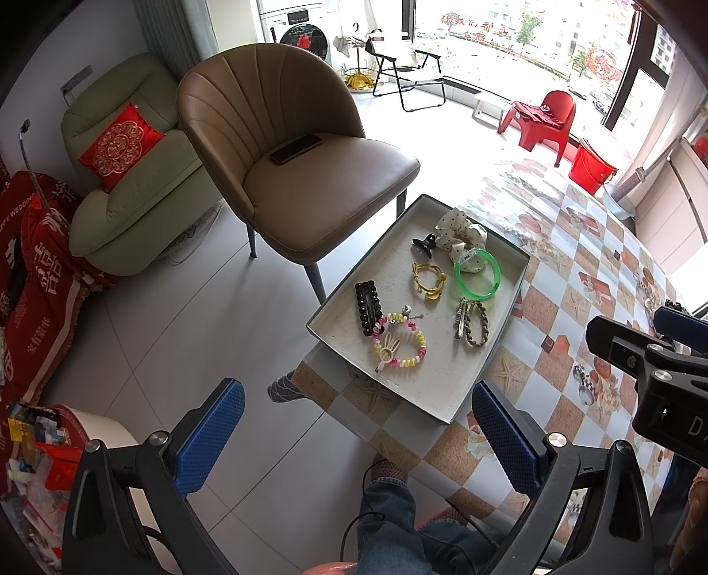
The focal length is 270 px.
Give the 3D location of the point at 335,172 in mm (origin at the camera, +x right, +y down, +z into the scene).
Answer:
(-59, -355, 689)

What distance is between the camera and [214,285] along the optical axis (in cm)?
107.8

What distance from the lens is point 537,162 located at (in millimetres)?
527

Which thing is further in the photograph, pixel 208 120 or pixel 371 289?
pixel 208 120

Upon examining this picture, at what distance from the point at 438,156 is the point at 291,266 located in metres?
1.08

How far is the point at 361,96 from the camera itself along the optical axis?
180.5 cm

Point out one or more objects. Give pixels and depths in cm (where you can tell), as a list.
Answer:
- green armchair (124, 177)
- green bangle (478, 274)
- polka-dot scrunchie (460, 230): 39.8 cm
- pastel bead bracelet (401, 345)
- shallow grey tray (439, 376): 33.3 cm

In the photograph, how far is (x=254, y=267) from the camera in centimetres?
110.6

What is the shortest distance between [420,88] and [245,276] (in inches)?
87.17

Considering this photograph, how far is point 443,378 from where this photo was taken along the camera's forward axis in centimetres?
33.1

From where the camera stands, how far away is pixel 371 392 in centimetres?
32.8

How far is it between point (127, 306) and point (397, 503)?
58.10 inches

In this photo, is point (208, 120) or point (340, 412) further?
point (208, 120)

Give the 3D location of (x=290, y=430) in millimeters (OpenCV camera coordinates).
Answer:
(-224, 435, 834)

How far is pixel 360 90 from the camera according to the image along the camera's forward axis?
1.84 m

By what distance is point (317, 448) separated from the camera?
809 mm

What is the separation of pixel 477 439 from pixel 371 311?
8.85 inches
